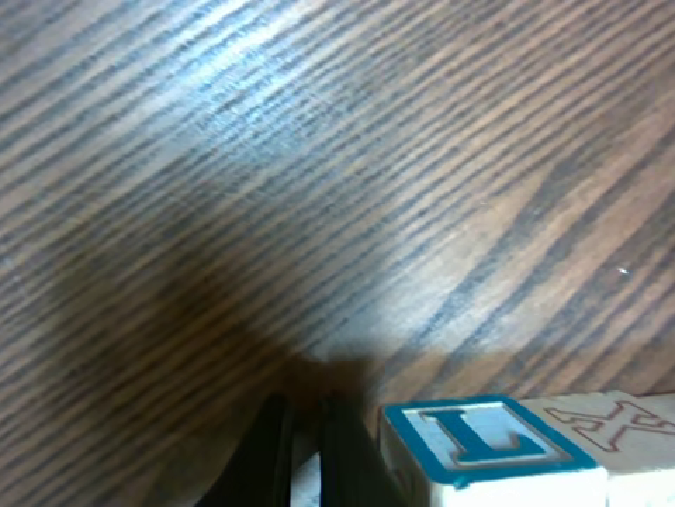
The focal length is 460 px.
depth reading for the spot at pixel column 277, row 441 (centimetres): 7
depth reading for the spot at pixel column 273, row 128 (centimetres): 9
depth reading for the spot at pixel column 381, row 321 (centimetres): 10
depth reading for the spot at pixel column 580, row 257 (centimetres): 11
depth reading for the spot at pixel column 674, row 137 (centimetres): 11
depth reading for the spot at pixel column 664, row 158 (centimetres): 11
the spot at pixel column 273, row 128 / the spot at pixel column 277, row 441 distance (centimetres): 6
